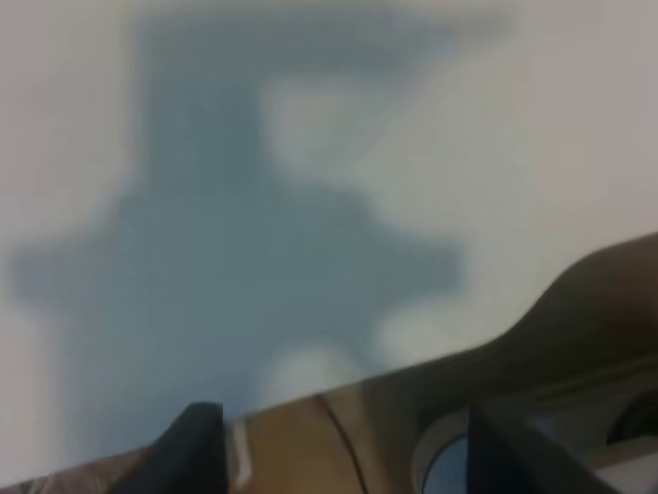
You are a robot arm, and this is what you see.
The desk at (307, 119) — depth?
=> ~28.9 cm
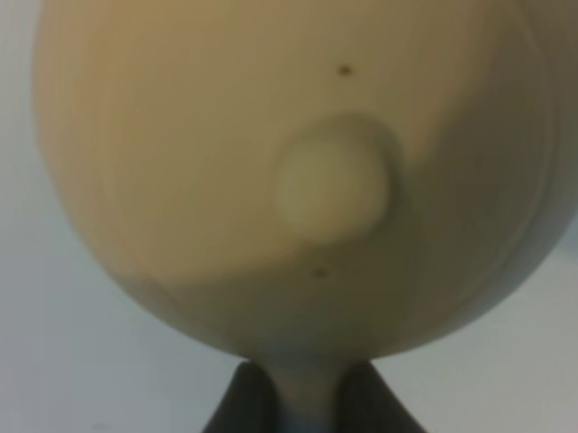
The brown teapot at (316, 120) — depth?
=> ~9.2 cm
